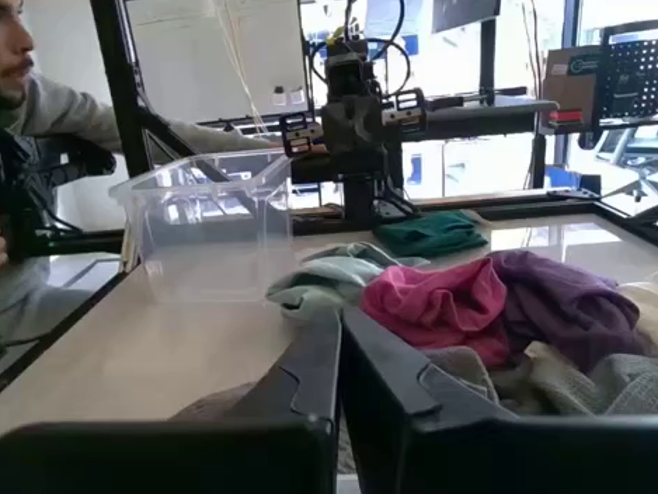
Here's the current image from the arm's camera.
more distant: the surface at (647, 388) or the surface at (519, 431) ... surface at (647, 388)
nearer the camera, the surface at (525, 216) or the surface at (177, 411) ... surface at (177, 411)
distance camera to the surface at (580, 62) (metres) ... 2.131
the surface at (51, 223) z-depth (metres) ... 0.810
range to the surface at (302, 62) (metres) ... 3.114
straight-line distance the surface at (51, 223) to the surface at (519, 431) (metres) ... 0.941
